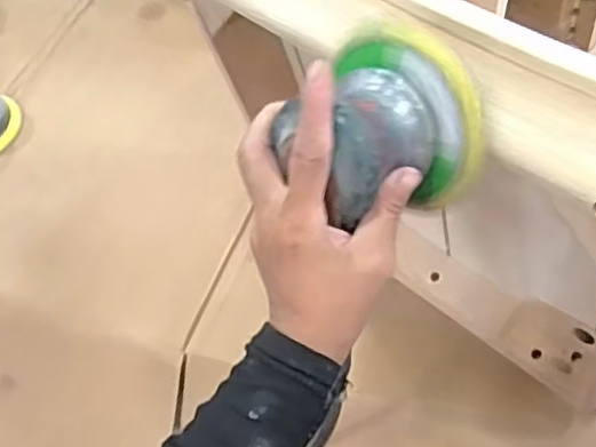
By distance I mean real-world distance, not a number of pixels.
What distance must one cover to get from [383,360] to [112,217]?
37.2cm

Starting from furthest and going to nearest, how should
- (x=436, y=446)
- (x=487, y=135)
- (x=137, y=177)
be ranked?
(x=137, y=177)
(x=436, y=446)
(x=487, y=135)

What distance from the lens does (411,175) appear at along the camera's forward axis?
0.37 m

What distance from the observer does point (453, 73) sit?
37.2 centimetres

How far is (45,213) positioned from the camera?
35.13 inches

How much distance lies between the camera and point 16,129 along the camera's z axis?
0.98 meters

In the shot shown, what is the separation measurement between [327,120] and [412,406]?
17.18 inches

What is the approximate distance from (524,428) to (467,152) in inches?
14.62

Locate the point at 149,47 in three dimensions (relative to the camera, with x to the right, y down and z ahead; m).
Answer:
(-0.202, -0.245, 1.026)

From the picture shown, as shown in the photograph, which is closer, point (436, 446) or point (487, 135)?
point (487, 135)

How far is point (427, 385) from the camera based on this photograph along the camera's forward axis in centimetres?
69.2

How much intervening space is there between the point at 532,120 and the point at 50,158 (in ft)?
2.35

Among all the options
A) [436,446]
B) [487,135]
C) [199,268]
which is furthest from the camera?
[199,268]

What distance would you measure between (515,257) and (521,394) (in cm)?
14.6

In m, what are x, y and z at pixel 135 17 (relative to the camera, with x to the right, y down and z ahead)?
(-0.229, -0.296, 1.064)

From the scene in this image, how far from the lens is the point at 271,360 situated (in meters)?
0.37

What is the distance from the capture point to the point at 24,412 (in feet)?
2.86

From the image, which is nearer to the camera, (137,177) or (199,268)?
(199,268)

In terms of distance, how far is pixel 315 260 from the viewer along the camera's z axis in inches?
14.06

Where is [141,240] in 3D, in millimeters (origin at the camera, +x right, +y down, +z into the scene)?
(-177, 20, 848)

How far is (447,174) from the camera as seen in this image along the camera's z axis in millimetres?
396

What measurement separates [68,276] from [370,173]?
0.56 meters
